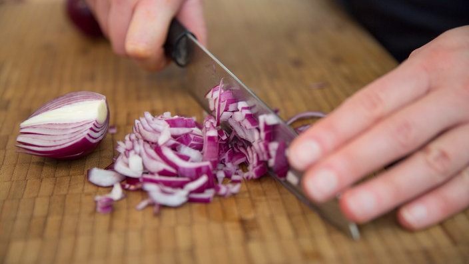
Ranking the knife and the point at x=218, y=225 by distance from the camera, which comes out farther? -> The knife.
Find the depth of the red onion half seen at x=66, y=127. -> About 44.2 centimeters.
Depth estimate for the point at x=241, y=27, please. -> About 64.1 centimeters.
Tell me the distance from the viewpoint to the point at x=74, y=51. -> About 59.5 centimeters.
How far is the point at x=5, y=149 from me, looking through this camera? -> About 47.1 centimeters.
